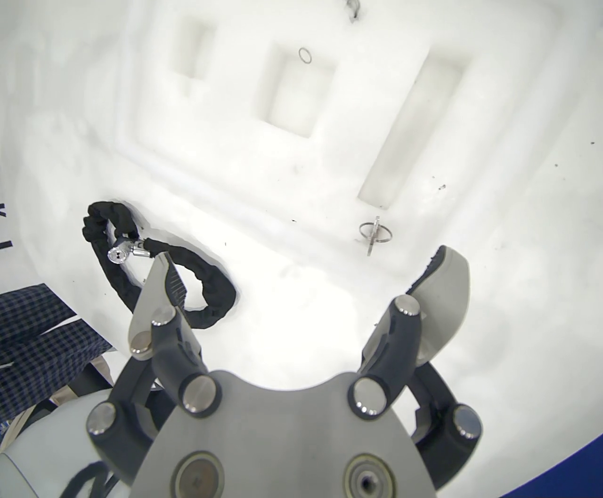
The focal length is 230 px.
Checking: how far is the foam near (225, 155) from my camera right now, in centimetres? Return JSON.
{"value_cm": 17.9}
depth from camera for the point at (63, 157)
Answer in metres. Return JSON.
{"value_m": 0.320}
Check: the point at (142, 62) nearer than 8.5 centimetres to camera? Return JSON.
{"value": false}
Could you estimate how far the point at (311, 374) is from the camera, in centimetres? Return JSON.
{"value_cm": 25.6}
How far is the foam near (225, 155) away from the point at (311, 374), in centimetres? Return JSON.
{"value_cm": 24.6}
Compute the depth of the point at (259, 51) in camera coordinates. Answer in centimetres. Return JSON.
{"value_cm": 14.9}
